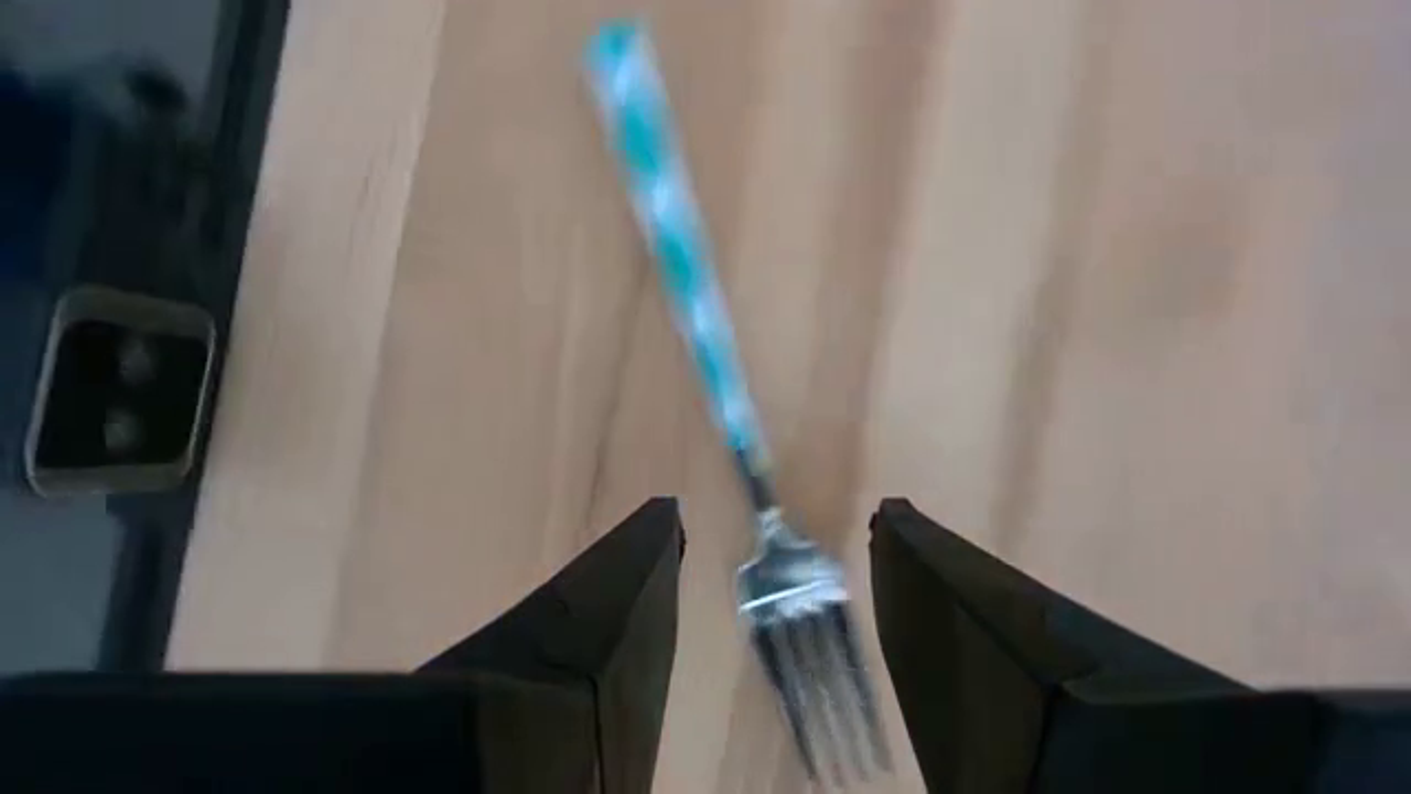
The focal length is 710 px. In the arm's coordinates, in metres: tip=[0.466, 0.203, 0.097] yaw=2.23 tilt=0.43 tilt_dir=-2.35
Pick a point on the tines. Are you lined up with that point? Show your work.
Tines: pixel (805, 660)
Going straight down, the gripper lands at: (766, 490)
Error right in the picture ≈ 0.010 m
Error up in the picture ≈ -0.047 m
Picture right, in the arm's axes = (cos(yaw), sin(yaw)) = (cos(2.23), sin(2.23)) = (-0.612, 0.790)
Picture up, in the arm's axes = (-sin(yaw), cos(yaw)) = (-0.790, -0.612)
Move = error right · picture right + error up · picture up = 0.010 · (-0.612, 0.790) + (-0.047) · (-0.790, -0.612) = (0.031, 0.037) m
Goal = tip + move = (0.466, 0.203) + (0.031, 0.037) = (0.497, 0.240) m
Distance to move = √(0.031² + 0.037²) = 0.048 m
Lined up (within 0.02 m)? 0.048 ≥ 0.02, so no
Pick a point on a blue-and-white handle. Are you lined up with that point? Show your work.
Blue-and-white handle: pixel (677, 287)
Going straight down, the gripper lands at: (766, 490)
Error right in the picture ≈ -0.024 m
Error up in the picture ≈ 0.057 m
Picture right, in the arm's axes = (cos(yaw), sin(yaw)) = (cos(2.23), sin(2.23)) = (-0.612, 0.790)
Picture up, in the arm's axes = (-sin(yaw), cos(yaw)) = (-0.790, -0.612)
Move = error right · picture right + error up · picture up = -0.024 · (-0.612, 0.790) + 0.057 · (-0.790, -0.612) = (-0.030, -0.054) m
Goal = tip + move = (0.466, 0.203) + (-0.030, -0.054) = (0.436, 0.149) m
Distance to move = √((-0.030)² + (-0.054)²) = 0.062 m
Lined up (within 0.02 m)? 0.062 ≥ 0.02, so no
